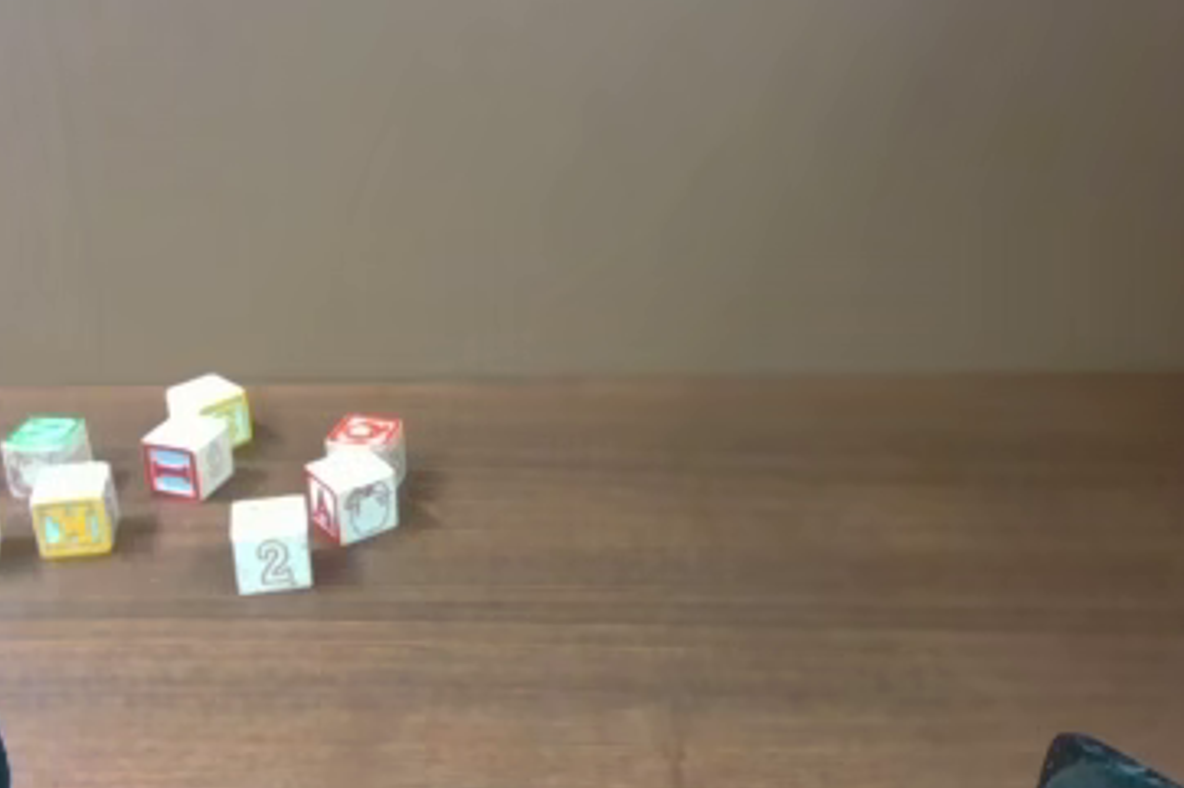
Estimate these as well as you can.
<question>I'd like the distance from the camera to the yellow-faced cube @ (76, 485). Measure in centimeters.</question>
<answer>46.2 cm.</answer>
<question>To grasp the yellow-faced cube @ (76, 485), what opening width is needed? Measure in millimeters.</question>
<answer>34 mm.</answer>
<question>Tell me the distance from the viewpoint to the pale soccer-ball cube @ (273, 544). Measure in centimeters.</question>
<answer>43.1 cm.</answer>
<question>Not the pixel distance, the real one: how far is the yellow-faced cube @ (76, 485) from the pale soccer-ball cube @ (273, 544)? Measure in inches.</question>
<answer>3.9 in.</answer>
